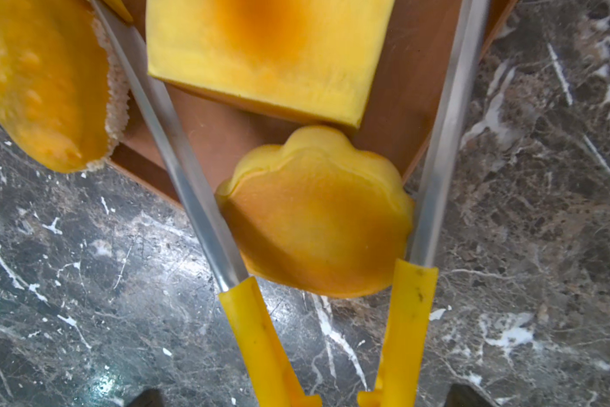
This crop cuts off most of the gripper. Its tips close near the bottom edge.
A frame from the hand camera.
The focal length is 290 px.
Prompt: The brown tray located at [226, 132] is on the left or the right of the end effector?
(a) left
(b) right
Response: (a)

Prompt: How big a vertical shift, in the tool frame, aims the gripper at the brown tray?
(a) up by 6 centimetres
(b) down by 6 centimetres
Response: (a)

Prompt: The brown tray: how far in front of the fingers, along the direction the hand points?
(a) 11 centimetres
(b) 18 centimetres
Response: (a)

